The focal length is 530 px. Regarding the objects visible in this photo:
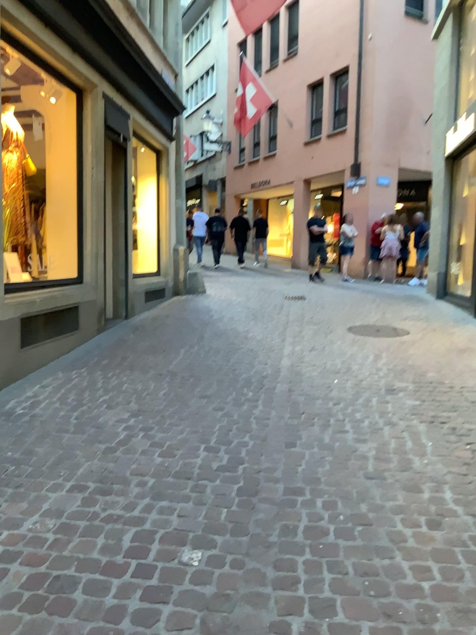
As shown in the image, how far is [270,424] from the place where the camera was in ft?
10.7

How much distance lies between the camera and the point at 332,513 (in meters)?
2.25

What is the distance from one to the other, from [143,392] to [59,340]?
135 cm

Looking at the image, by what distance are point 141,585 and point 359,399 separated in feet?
7.34

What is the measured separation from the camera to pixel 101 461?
2705mm

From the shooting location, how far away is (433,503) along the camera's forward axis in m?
2.32

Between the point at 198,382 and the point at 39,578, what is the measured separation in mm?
2318

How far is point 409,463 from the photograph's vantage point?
2.70m

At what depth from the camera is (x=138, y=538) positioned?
6.77ft

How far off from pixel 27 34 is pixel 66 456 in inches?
125

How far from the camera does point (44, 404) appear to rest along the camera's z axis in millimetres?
3494

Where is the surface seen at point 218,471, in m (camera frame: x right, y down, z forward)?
(-0.09, 0.80, 2.64)

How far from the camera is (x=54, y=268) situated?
16.0 ft

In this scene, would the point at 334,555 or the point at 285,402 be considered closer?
the point at 334,555

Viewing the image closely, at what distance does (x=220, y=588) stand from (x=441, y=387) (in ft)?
8.73

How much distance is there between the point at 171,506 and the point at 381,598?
3.12ft

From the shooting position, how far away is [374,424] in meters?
3.24

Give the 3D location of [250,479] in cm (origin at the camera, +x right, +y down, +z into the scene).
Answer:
(6, 82, 257)

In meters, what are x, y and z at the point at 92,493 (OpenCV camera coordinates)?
(-0.66, 0.83, 2.38)
